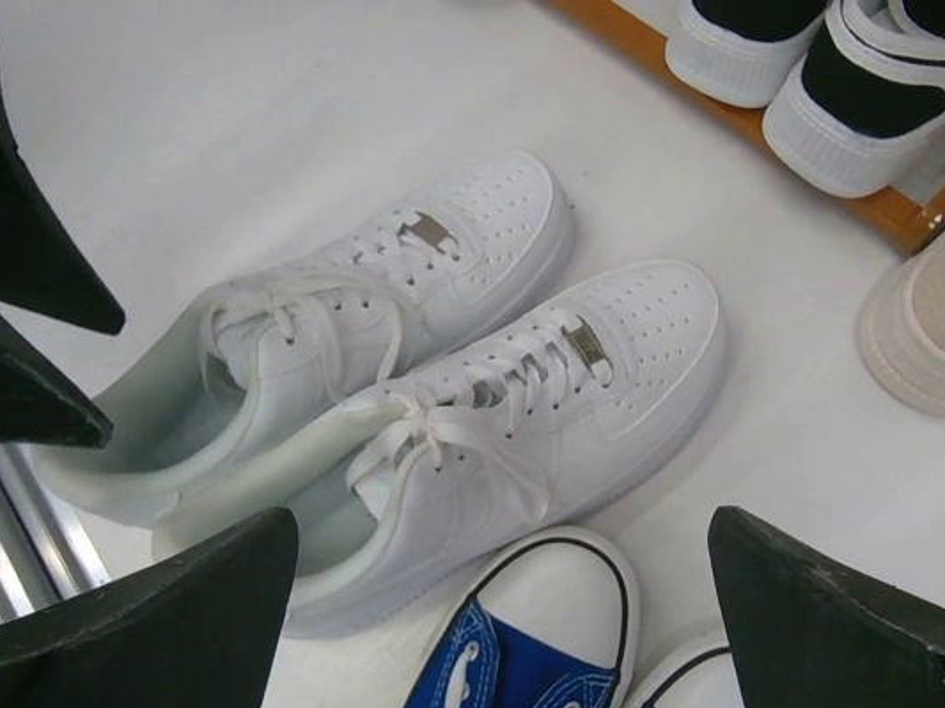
Query: With y growing downward, would a filter keeping objects whose y is smaller than the y of the black-and-white sneaker at <892, 70> keep the white sneaker at <532, 426>? Return JSON.
Result: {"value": "no"}
Query: If you tore the picture into two strips with a vertical tear separating the black-and-white sneaker at <892, 70> from the white sneaker at <532, 426>, which strip would the white sneaker at <532, 426> be on, the right or left strip? Return JSON.
Result: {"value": "left"}
Query: Turn the photo upside down with a half-turn. Is the shoe at <277, 345> then to the right or left of the white sneaker at <532, 426>? Return JSON.
Result: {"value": "right"}
Query: Which direction, right or left as seen in the image, should the black-and-white sneaker at <892, 70> be nudged to get it closer to the shoe at <277, 345>? Return JSON.
Result: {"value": "left"}
